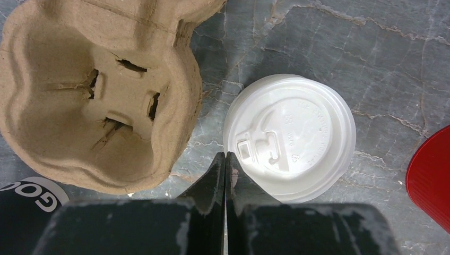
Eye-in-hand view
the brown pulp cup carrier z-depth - 0.161 m.
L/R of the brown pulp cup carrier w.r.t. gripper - Left.
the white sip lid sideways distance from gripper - 0.043 m right.
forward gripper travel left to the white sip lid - 0.015 m.
